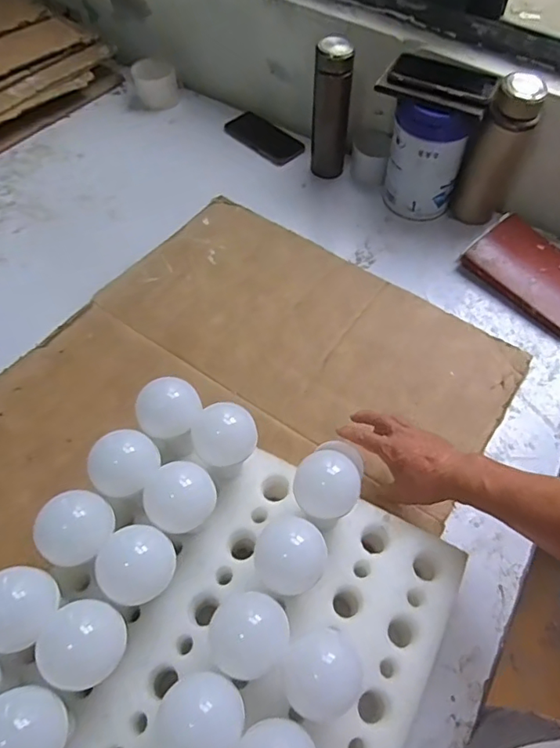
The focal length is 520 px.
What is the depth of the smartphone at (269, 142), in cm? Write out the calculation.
Edge pixels: (232, 119), (295, 158)
True span across the line of sight: about 14.7 cm
Span in the image = sqrt((295 - 232)^2 + (158 - 119)^2) = 74 px
Distance = focal length * true span / span in the image = 520 * 14.7 / 74 = 103.3 cm
